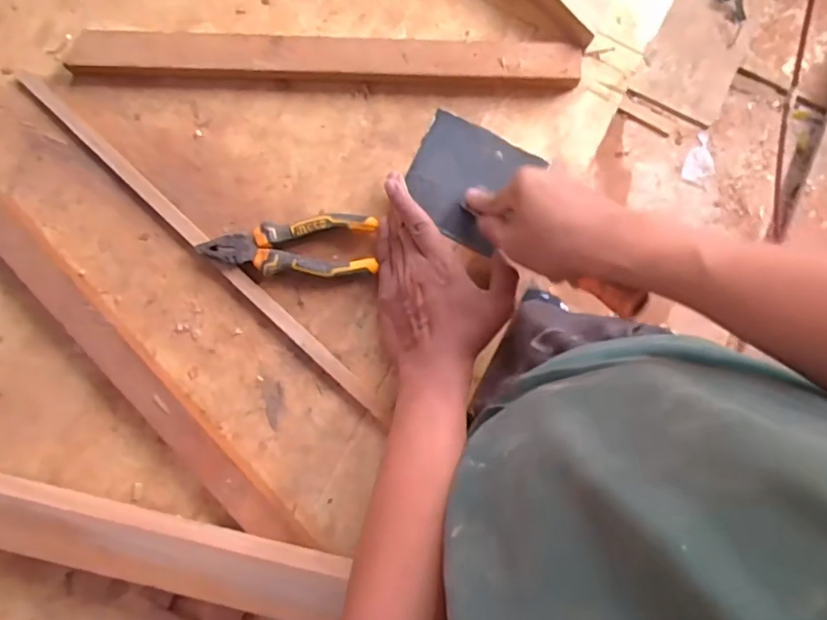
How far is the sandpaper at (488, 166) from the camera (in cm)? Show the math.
Edge pixels: (436, 110), (547, 167)
Real size parallel to the image plane ≈ 11.3 cm
Size in the image = √((547 − 436)² + (167 − 110)²) = 125 px
Focal length ≈ 580 px
Depth = focal length × real size ÷ size in the image = 580 × 11.3 ÷ 125 = 52.4 cm
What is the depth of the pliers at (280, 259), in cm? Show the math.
Edge pixels: (194, 247), (378, 268)
Real size parallel to the image plane ≈ 16.7 cm
Size in the image = √((378 − 194)² + (268 − 247)²) = 185 px
Depth = focal length × real size ÷ size in the image = 580 × 16.7 ÷ 185 = 52.4 cm
